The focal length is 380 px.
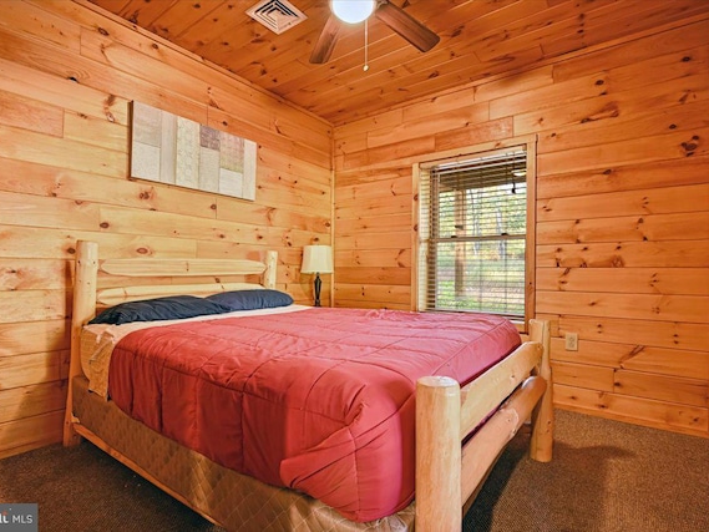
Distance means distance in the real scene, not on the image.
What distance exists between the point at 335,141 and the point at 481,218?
180 cm

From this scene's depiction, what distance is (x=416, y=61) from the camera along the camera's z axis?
9.66ft

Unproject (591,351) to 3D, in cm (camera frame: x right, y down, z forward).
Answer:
(166, 60, 270)

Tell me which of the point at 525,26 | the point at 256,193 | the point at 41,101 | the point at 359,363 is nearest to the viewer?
the point at 359,363

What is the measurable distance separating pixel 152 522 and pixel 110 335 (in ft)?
2.79

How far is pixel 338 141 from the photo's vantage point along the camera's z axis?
161 inches

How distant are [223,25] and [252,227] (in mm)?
1462

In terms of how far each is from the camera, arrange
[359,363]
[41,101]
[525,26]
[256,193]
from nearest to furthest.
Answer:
[359,363]
[41,101]
[525,26]
[256,193]

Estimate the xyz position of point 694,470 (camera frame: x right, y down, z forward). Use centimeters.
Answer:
(169, 101, 192)

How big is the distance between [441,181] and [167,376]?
2869mm

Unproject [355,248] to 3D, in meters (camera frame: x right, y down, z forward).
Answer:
(0.01, -0.18, 3.95)

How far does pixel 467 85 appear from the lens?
3.25m

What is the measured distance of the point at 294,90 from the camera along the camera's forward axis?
341 centimetres

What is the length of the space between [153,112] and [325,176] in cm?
181

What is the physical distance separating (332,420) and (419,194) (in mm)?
2857

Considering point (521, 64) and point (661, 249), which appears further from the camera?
point (521, 64)

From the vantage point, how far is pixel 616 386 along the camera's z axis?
102 inches

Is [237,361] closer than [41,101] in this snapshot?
Yes

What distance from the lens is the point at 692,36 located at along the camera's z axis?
2421 mm

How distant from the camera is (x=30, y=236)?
2.07 m

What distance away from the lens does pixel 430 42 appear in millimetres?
2179

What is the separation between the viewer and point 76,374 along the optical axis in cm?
209

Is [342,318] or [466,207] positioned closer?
[342,318]
